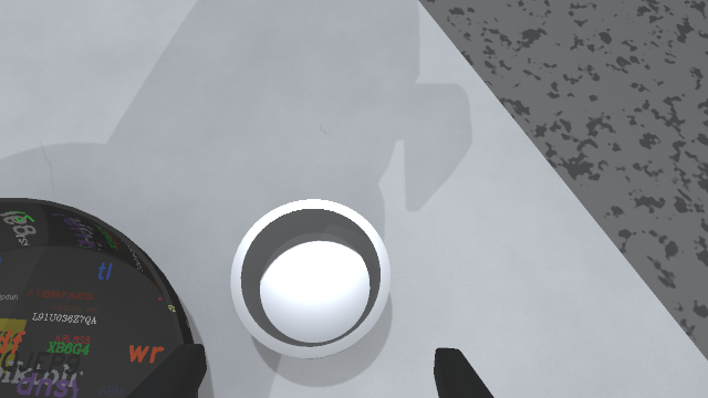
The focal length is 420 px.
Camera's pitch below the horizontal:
68 deg
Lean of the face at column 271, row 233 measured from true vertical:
5 deg
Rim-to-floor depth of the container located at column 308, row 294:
2cm
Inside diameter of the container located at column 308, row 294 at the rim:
5cm
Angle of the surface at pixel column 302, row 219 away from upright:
5 deg
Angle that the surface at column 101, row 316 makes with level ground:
0 deg
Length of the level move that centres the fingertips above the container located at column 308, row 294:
3cm
